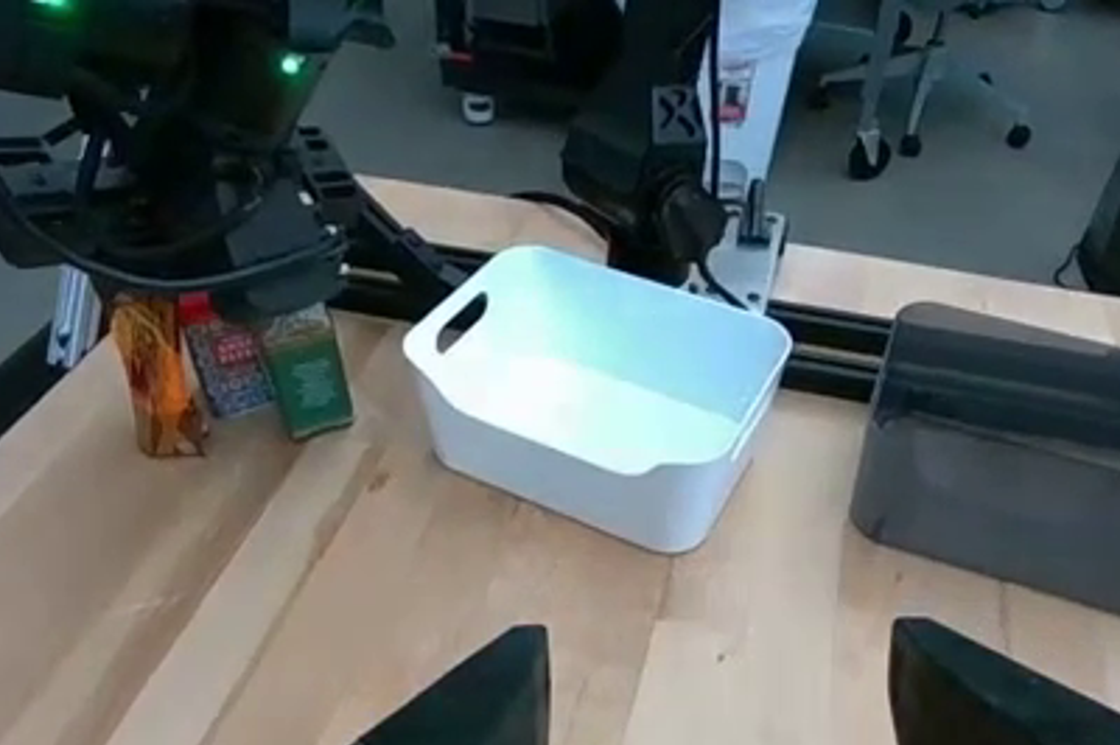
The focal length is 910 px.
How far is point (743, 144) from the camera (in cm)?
227.4
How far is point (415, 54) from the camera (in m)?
3.030
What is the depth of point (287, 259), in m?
0.410
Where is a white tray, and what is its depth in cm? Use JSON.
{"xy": [600, 390], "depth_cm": 60.6}
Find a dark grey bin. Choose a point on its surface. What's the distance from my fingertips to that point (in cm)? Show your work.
Where the fingertips would meet: pixel (713, 660), depth ≈ 10.9 cm
Dark grey bin: pixel (1054, 463), depth ≈ 52.2 cm
Ahead = object depth - fingertip depth = 52.2 - 10.9 = 41.3 cm
Right of the fingertips ≈ 23.7 cm
Down from the fingertips ≈ -4.3 cm
Total distance = √(ahead² + right² + down²) = √(41.3² + 23.7² + (-4.3)²) = 47.8 cm
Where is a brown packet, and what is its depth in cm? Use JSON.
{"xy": [147, 317], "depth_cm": 50.3}
